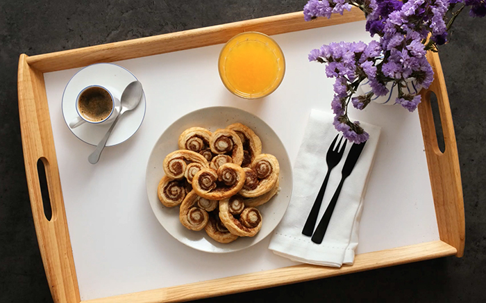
* **gripper opening for the white cloth napkin located at <309, 190>:** 10.4 cm
* **bigger of the metal spoon located at <126, 106> and the palmier pastry located at <219, 181>:** the metal spoon
* **true width of the white ceramic plate located at <212, 124>:** 21.0 cm
* **the white cloth napkin located at <309, 190> longest visible dimension:** 21.6 cm
